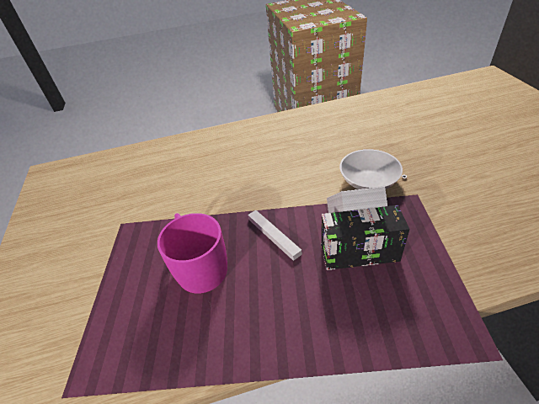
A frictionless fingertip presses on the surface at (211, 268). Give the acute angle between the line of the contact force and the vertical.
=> approximately 88°
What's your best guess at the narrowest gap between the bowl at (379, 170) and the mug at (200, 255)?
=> approximately 28 cm
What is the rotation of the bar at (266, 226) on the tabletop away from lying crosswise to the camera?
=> approximately 52°
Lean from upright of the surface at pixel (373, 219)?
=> approximately 90°
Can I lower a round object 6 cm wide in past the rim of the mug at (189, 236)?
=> yep
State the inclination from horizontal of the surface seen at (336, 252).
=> approximately 90°
